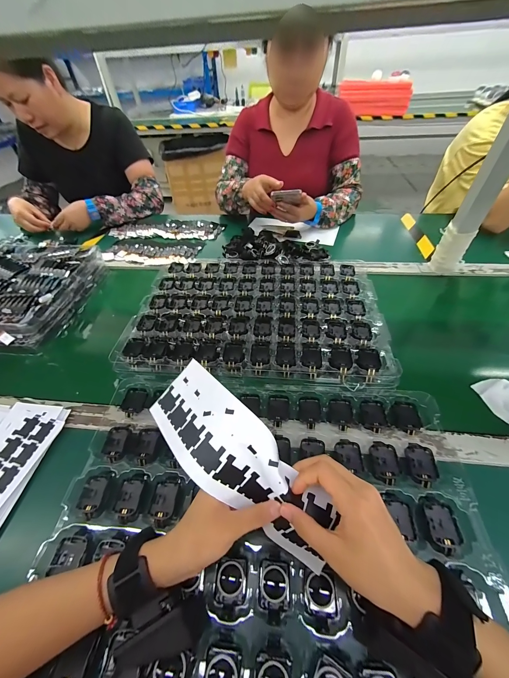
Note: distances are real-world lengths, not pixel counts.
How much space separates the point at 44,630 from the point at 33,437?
0.24m

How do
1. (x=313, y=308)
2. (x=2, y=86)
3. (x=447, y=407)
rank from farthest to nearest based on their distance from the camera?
(x=447, y=407) > (x=2, y=86) > (x=313, y=308)

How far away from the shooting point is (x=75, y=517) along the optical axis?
1.019 ft

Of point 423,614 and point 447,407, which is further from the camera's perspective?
point 447,407

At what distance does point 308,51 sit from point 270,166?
260 mm

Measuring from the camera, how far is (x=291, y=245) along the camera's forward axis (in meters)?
0.70

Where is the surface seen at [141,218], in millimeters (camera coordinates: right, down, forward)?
(-400, -426, 902)

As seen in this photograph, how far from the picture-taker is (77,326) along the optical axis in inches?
23.88

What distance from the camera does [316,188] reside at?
0.83 metres

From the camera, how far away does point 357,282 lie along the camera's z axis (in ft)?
1.87

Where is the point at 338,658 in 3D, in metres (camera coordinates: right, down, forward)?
(0.077, 0.292, 0.234)

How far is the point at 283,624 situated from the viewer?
251 mm

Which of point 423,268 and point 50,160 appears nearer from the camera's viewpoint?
point 423,268

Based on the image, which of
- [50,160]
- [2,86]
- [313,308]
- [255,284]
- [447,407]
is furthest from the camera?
[447,407]

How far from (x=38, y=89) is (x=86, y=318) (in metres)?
0.67

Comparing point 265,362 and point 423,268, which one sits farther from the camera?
point 423,268

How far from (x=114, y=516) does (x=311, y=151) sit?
3.173 feet

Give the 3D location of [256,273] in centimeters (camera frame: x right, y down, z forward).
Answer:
(0.6, -15.5, 60.9)

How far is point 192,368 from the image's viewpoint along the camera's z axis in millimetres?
332

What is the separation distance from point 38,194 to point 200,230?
0.69 m

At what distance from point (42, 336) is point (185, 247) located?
41.7 centimetres

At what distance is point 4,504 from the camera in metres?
0.33

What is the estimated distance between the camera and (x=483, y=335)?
904 mm
